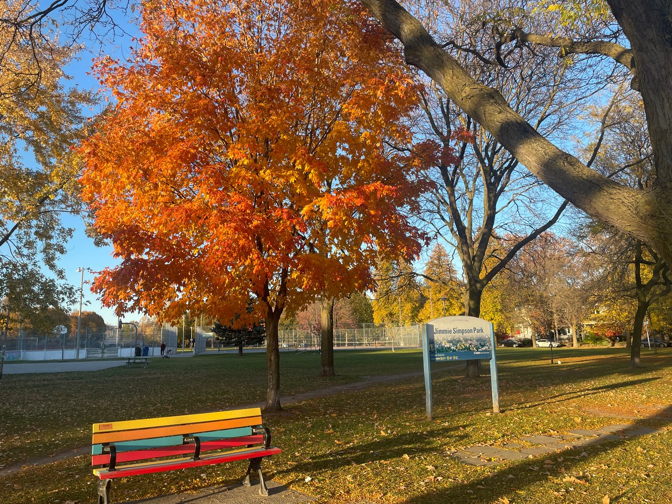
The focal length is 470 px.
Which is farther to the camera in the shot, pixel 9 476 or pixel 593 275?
pixel 593 275

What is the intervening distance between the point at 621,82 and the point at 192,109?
893 cm

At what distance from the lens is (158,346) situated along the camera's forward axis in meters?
52.7

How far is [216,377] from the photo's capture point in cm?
1994

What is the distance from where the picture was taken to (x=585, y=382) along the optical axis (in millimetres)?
14664

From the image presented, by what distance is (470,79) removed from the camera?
14.6 feet

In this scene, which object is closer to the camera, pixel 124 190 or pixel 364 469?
pixel 364 469

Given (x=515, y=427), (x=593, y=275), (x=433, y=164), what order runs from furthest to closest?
(x=593, y=275) > (x=433, y=164) > (x=515, y=427)

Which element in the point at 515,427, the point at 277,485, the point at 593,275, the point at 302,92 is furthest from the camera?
the point at 593,275

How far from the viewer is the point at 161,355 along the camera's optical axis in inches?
1821

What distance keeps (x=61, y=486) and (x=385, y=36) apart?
7956 mm

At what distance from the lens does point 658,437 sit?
7023mm

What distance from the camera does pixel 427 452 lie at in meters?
6.25

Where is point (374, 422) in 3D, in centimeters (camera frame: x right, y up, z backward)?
(70, -311, -857)

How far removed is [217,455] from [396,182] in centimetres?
655

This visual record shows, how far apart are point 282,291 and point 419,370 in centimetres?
1401

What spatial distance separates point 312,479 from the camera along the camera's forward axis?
5.12 metres

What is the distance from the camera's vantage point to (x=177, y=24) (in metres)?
9.14

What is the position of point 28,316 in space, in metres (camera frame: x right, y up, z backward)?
(-12.56, -2.64, -19.20)

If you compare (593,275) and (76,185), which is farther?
(593,275)

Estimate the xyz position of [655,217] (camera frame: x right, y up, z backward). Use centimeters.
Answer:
(215, 23, -316)

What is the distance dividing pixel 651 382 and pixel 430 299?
45.8 m

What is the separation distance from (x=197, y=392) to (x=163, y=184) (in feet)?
27.9
